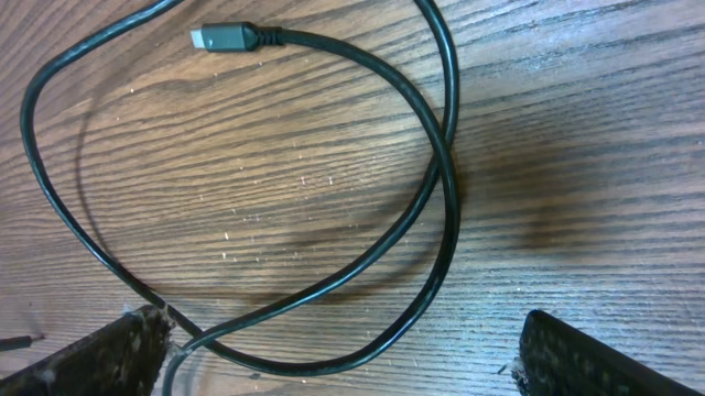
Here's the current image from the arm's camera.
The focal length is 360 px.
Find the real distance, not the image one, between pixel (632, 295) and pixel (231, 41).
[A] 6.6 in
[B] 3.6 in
A

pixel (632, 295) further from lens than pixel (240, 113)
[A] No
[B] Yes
A

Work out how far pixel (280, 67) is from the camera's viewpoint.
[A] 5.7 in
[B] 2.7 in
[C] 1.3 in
A

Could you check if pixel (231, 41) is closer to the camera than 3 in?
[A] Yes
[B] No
B

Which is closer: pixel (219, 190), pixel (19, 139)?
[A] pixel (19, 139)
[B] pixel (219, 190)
B

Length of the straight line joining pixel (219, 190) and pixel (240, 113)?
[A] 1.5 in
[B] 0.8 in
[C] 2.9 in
A

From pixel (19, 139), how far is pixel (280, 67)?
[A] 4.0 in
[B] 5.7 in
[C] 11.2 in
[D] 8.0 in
D

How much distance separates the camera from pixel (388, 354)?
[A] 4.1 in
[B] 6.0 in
B

